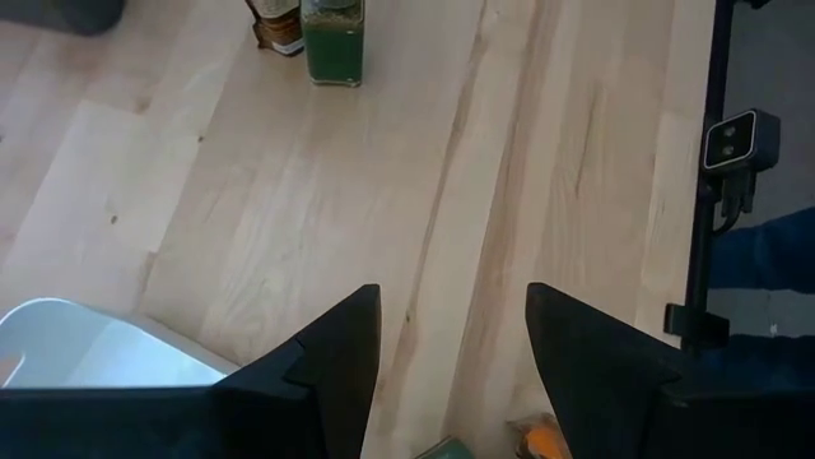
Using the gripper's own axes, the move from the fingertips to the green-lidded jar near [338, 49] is 6 cm to the left, 8 cm up and 22 cm forward.
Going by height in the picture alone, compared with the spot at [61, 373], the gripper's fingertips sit higher.
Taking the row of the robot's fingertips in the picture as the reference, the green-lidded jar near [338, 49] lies above it.
